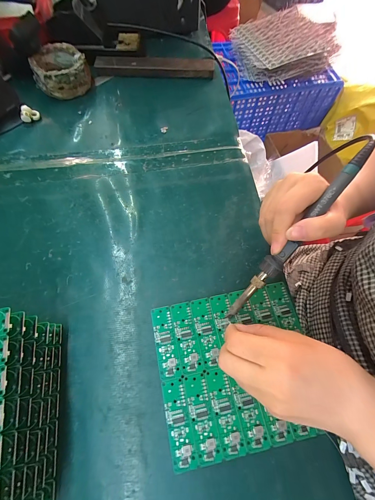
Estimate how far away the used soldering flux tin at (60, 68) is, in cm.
36.5
